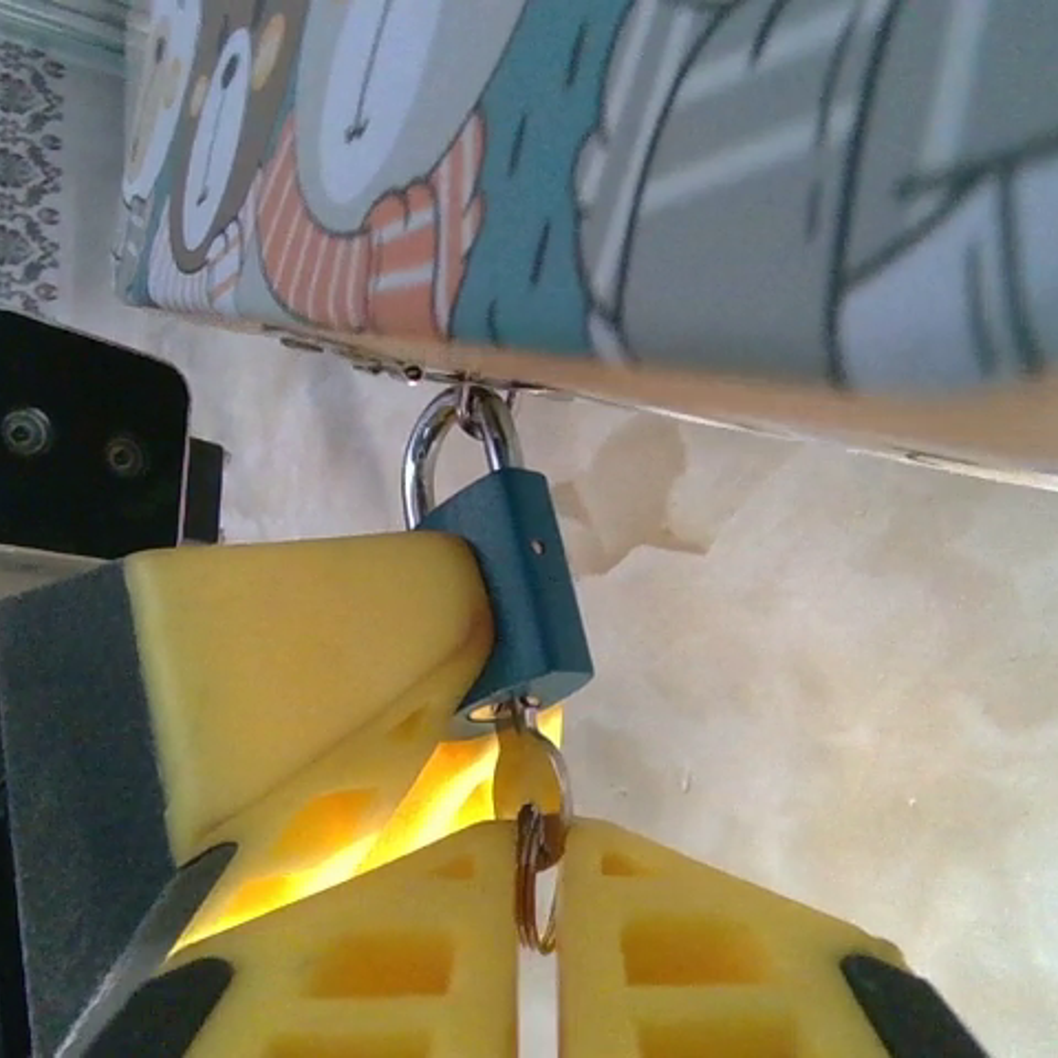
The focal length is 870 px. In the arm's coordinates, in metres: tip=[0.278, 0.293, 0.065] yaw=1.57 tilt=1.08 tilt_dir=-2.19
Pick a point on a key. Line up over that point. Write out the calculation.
Key: pixel (525, 776)
Where the gripper would land: (847, 804)
Gap right in the image ≈ -0.004 m
Gap up in the image ≈ 0.009 m
Image right, in the arm's axes = (cos(yaw), sin(yaw)) = (cos(1.57), sin(1.57)) = (0.001, 1.000)
Image up, in the arm's axes = (-sin(yaw), cos(yaw)) = (-1.000, 0.001)
Move = gap right * image right + gap up * image up = -0.004 * (0.001, 1.000) + 0.009 * (-1.000, 0.001) = (-0.009, -0.004) m
New position = tip + move = (0.278, 0.293) + (-0.009, -0.004) = (0.269, 0.289) m
Distance to move = sqrt((-0.009)^2 + (-0.004)^2) = 0.010 m
Lined up before the move (within 0.02 m)? 0.010 < 0.02, so yes
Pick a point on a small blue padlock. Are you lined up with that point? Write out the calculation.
Small blue padlock: pixel (525, 578)
Where the gripper would land: (847, 804)
Gap right in the image ≈ 0.003 m
Gap up in the image ≈ 0.031 m
Image right, in the arm's axes = (cos(yaw), sin(yaw)) = (cos(1.57), sin(1.57)) = (0.001, 1.000)
Image up, in the arm's axes = (-sin(yaw), cos(yaw)) = (-1.000, 0.001)
Move = gap right * image right + gap up * image up = 0.003 * (0.001, 1.000) + 0.031 * (-1.000, 0.001) = (-0.031, 0.003) m
New position = tip + move = (0.278, 0.293) + (-0.031, 0.003) = (0.247, 0.296) m
Distance to move = sqrt((-0.031)^2 + 0.003^2) = 0.031 m
Lined up (within 0.02 m)? 0.031 >= 0.02, so no
